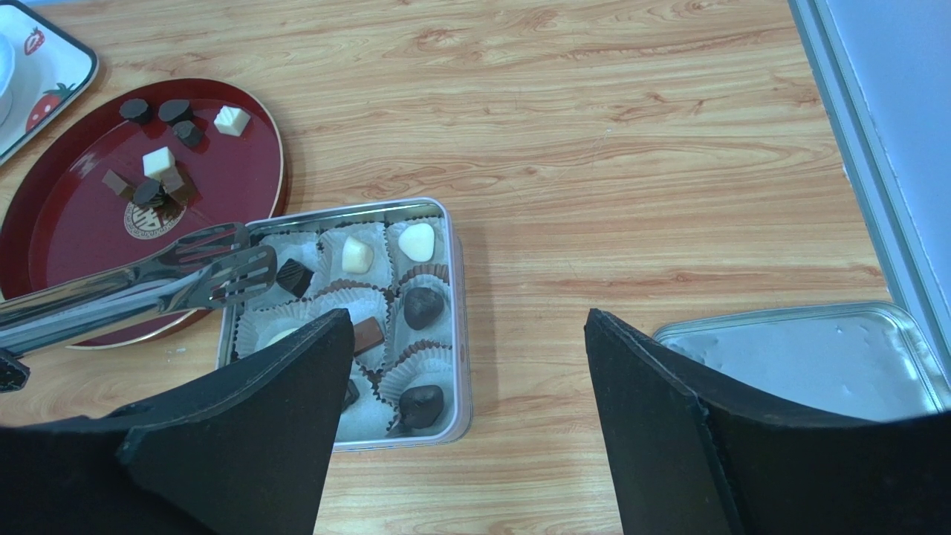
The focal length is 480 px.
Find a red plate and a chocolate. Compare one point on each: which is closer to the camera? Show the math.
Red plate: at (74, 232), depth ≈ 49.3 cm
Chocolate: at (424, 303), depth ≈ 37.8 cm
Compare the depths: 37.8 < 49.3
Closer to the camera: chocolate
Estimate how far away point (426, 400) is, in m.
0.350
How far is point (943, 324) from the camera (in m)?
0.380
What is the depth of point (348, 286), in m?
0.383
